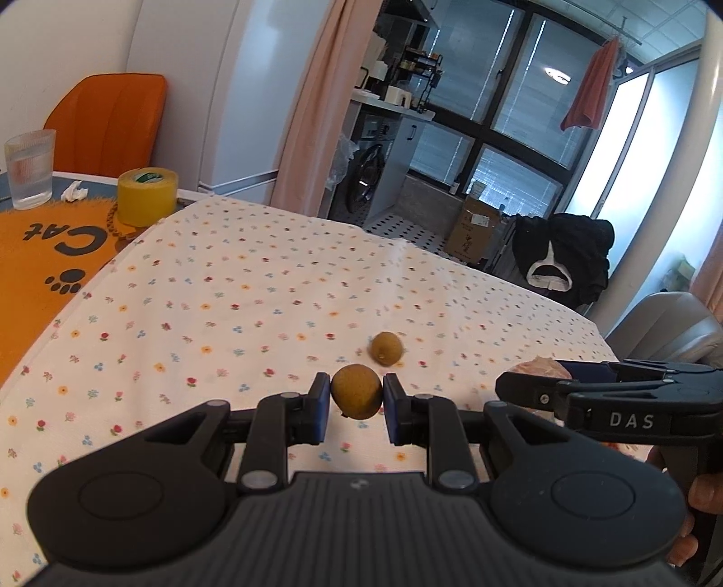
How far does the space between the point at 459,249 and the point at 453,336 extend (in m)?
2.251

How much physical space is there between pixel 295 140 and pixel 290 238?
78.0 cm

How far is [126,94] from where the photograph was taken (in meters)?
0.638

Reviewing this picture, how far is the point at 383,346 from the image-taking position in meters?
0.269

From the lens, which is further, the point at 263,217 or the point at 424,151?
the point at 424,151

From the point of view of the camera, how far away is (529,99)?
6.685ft

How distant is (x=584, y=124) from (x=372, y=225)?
5.370ft

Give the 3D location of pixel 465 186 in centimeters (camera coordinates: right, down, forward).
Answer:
(87.5, -94.9, 254.9)

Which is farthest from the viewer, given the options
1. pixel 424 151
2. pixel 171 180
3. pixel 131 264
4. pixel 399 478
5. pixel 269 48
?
pixel 424 151

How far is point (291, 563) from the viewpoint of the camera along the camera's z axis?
3.8 cm

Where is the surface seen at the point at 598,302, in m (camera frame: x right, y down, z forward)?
(0.976, 0.002, 1.115)

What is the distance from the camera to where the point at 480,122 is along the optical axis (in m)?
2.298

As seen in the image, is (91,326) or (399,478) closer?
(399,478)

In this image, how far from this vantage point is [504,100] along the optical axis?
2125 mm

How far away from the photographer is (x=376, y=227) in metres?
2.404

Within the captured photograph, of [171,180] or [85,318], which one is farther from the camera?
[171,180]

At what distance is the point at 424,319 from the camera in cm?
34.9

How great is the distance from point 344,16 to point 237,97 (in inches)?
19.25

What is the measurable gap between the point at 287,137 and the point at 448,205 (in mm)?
1854

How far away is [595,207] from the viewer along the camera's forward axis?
153.2 cm

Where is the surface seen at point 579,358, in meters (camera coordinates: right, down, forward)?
(0.309, 0.079, 0.393)

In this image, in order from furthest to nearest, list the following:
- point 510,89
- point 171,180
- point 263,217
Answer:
1. point 510,89
2. point 263,217
3. point 171,180

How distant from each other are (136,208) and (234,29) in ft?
2.014
